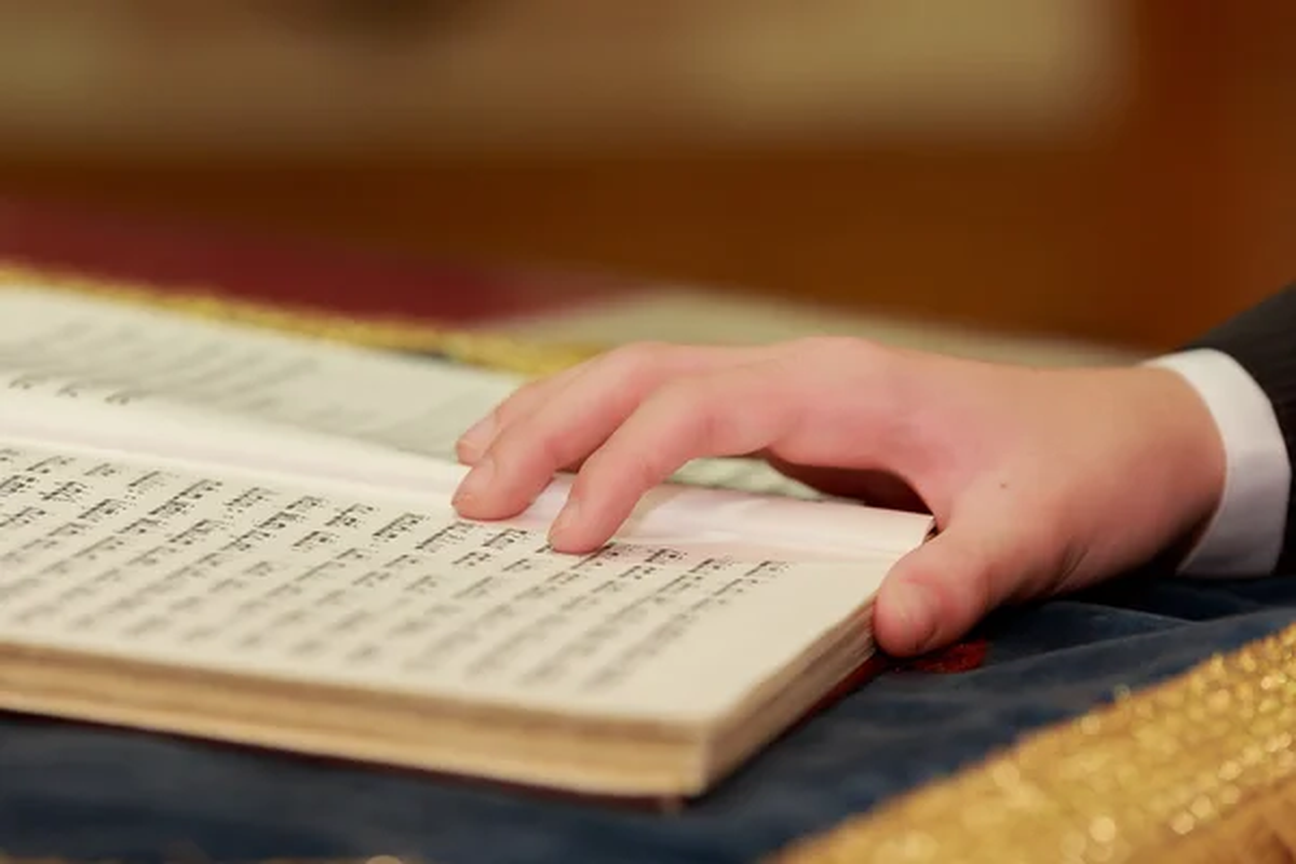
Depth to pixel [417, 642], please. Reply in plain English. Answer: The photo places pixel [417, 642] at a depth of 53.4 cm.
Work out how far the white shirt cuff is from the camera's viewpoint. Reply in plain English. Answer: The distance from the camera to the white shirt cuff is 69.0 cm.
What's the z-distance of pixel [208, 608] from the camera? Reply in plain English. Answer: The distance from the camera to pixel [208, 608] is 54.9 cm.
